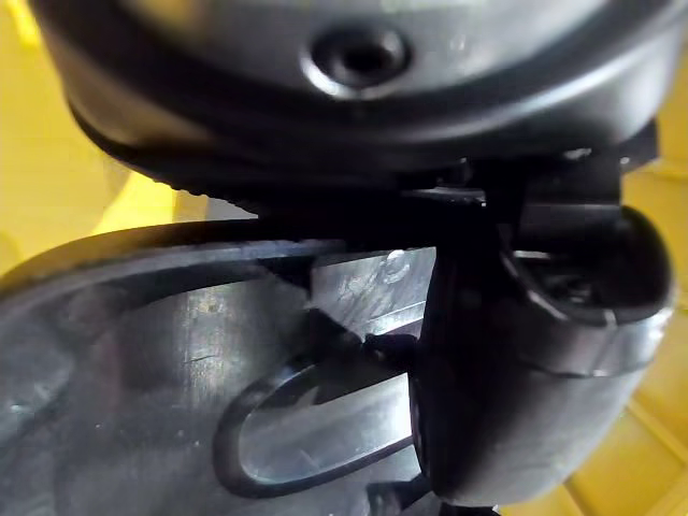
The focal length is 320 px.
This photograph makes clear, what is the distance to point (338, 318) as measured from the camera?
0.322ft

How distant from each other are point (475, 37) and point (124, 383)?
95mm

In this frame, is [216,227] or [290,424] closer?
[216,227]

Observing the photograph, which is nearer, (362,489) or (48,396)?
(48,396)

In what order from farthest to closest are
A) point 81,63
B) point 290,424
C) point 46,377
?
point 290,424 > point 46,377 > point 81,63

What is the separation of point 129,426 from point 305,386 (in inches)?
1.78

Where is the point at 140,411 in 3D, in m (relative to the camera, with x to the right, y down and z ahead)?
(-0.053, 0.033, 0.079)

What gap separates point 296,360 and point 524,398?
61 mm

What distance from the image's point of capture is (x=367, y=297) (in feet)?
0.33

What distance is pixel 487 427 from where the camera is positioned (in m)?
0.07

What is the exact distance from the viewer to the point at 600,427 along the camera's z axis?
6.0 cm

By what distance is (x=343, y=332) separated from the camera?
101 mm

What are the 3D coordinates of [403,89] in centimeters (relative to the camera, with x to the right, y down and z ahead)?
(0.6, -2.7, 4.6)

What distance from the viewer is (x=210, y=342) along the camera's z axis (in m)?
0.08

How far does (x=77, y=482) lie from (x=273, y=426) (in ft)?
0.16

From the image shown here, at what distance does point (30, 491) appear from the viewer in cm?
7.1

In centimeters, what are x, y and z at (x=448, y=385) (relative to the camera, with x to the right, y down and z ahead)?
(2.0, 2.4, 7.1)

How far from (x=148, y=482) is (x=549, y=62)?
126 millimetres

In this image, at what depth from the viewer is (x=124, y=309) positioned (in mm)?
69

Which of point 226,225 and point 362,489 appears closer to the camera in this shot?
point 226,225

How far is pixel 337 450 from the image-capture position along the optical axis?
0.12 metres

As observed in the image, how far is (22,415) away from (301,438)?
7.2cm

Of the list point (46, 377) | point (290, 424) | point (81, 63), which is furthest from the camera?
point (290, 424)
